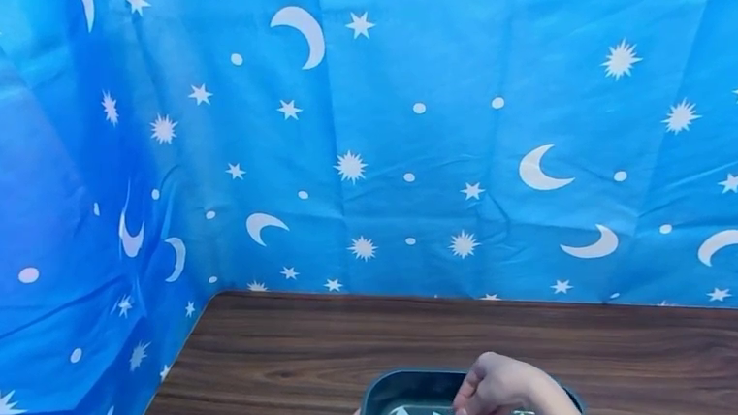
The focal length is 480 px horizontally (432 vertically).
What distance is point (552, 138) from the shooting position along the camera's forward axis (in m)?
0.56

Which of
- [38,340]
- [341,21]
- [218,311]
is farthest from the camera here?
[218,311]

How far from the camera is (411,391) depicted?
0.60 metres

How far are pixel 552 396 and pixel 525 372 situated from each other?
3.2 centimetres

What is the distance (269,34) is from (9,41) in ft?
0.84

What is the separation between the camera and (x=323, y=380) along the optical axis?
0.64m

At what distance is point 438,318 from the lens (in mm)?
724

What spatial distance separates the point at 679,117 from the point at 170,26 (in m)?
0.58

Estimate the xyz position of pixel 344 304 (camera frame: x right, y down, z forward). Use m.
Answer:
(-0.039, 0.176, 0.773)

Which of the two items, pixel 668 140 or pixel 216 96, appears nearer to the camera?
pixel 668 140

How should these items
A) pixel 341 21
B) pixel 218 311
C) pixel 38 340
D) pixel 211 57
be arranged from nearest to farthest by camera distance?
pixel 38 340 → pixel 341 21 → pixel 211 57 → pixel 218 311

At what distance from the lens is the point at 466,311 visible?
732 millimetres

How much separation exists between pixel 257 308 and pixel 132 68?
0.44 metres

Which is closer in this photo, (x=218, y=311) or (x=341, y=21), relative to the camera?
(x=341, y=21)

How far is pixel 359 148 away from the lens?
0.60 meters

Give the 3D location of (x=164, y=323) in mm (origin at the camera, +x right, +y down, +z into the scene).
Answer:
(-286, 181, 666)

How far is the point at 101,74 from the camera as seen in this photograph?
0.48 m

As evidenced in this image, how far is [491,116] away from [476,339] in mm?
344

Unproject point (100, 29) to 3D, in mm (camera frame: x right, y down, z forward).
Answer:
(-273, -200, 488)

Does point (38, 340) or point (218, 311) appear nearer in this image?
point (38, 340)

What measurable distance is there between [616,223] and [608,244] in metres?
0.04

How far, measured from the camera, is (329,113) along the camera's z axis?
0.58 m

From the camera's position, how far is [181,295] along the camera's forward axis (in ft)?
2.35
